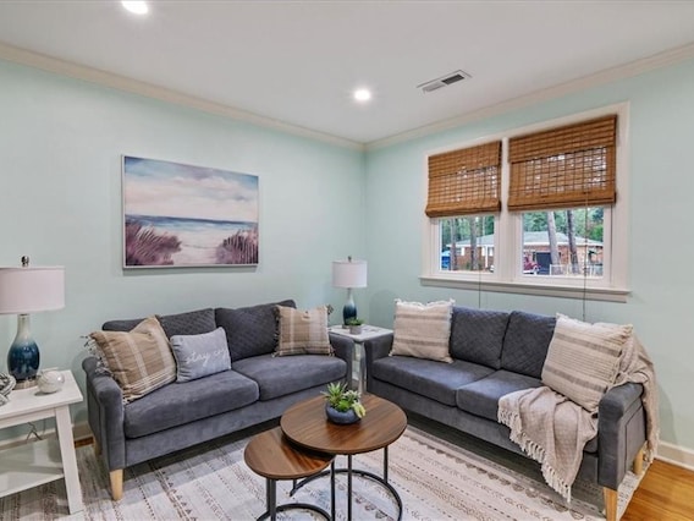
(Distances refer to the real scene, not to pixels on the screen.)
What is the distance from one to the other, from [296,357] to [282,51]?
224 cm

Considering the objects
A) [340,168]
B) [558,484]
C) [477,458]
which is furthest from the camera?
[340,168]

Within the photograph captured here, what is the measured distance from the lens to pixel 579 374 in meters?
2.24

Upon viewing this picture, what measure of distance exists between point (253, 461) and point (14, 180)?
238 cm

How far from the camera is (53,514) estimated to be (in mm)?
2021

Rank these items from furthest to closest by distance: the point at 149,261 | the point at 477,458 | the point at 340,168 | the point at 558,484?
the point at 340,168, the point at 149,261, the point at 477,458, the point at 558,484

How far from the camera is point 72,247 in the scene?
2741mm

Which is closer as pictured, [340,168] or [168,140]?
[168,140]

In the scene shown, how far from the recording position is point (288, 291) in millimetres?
3980

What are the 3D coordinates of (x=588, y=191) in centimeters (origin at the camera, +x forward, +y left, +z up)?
(284, -178, 51)

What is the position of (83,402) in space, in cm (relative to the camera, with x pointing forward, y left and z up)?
(284, 192, -104)

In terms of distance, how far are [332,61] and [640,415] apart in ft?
9.45

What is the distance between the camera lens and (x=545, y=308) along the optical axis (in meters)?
3.12

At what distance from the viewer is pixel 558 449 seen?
2.06 metres

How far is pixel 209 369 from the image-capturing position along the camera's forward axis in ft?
8.95

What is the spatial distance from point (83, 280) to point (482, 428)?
9.55ft

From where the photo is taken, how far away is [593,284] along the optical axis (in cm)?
287

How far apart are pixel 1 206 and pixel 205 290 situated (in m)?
1.46

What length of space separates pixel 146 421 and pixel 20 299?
93cm

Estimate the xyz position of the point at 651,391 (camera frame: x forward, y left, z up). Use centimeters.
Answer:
(224, -177, -76)

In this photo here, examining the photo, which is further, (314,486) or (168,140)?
(168,140)

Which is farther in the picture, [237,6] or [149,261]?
[149,261]

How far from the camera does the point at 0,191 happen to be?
2.48 m
